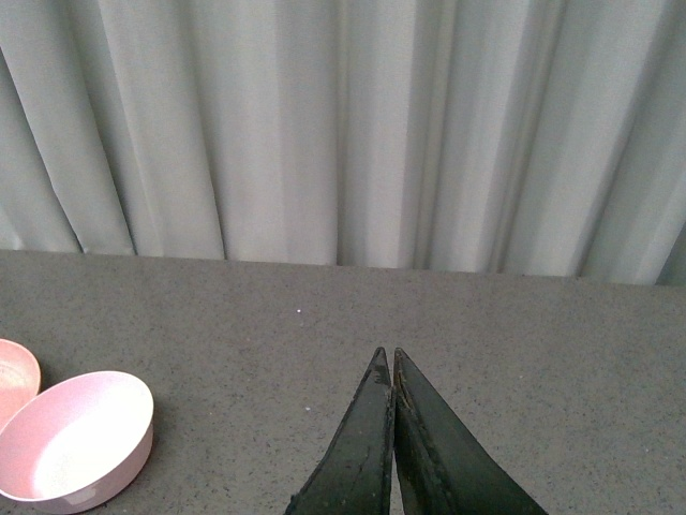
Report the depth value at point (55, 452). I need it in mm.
Somewhere near 376 mm.
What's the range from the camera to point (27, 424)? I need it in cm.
Somewhere near 36.8 cm.
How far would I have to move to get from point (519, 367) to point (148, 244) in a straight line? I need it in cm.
Somewhere around 55.6 cm.
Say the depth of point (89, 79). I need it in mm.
542 mm from the camera.
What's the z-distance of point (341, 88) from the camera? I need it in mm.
Depth: 548 mm.
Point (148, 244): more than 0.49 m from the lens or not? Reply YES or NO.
YES.
